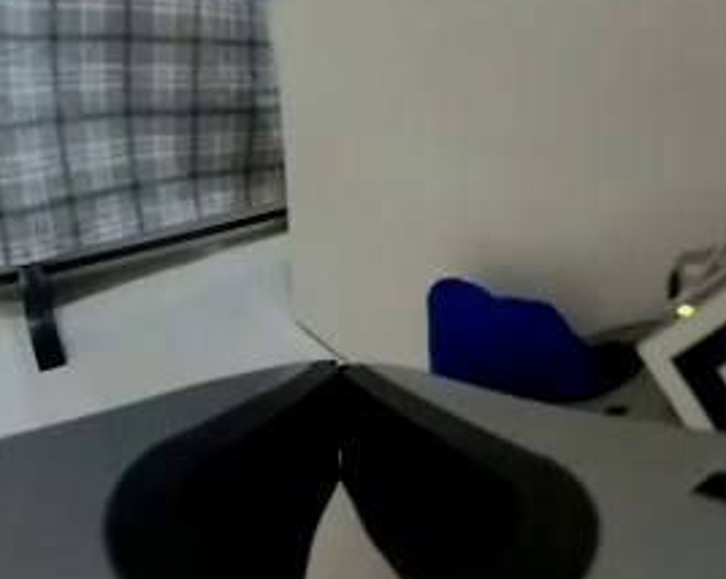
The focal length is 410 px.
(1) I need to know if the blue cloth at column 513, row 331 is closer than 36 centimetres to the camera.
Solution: yes
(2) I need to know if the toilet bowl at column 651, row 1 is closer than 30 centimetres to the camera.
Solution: yes
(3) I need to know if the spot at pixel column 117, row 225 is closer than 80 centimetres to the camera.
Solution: yes
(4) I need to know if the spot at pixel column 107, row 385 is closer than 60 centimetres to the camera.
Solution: yes
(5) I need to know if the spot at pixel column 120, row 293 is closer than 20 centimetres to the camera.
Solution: no
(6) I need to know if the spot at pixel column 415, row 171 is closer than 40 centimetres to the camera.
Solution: yes
